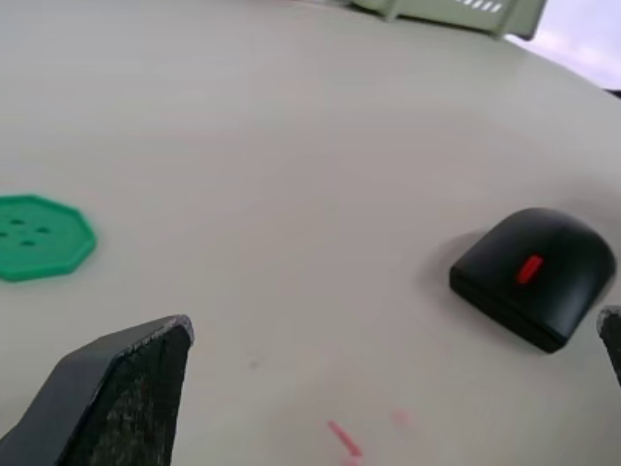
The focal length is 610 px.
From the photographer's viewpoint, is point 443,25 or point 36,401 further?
point 443,25

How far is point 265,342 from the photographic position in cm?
19.6

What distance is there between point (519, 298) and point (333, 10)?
20.92 inches

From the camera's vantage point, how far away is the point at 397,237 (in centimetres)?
28.3

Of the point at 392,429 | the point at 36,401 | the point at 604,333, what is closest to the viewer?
the point at 36,401

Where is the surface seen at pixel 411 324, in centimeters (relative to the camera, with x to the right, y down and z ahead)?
(3.8, 3.5, 22.7)

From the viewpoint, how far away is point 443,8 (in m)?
0.764

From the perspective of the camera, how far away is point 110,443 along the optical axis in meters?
0.069

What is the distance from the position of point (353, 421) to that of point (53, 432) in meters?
0.125

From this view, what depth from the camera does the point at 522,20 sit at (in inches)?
32.98

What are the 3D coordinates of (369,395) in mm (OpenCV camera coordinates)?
(19, 51, 189)

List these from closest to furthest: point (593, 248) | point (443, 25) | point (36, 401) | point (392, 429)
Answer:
point (36, 401) → point (392, 429) → point (593, 248) → point (443, 25)

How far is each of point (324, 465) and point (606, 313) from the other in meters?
0.090

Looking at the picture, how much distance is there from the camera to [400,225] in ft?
0.968

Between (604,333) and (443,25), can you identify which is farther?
(443,25)

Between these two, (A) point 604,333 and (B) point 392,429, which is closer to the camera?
(A) point 604,333

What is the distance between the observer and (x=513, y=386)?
21.4cm

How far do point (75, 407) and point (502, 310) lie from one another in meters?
0.206

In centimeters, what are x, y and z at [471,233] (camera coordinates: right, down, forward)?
(8.3, 0.1, 31.1)

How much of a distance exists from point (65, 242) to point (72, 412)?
0.152 m

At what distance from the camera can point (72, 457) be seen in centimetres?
6.1

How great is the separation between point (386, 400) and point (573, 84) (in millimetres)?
677

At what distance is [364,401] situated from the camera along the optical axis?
0.610ft
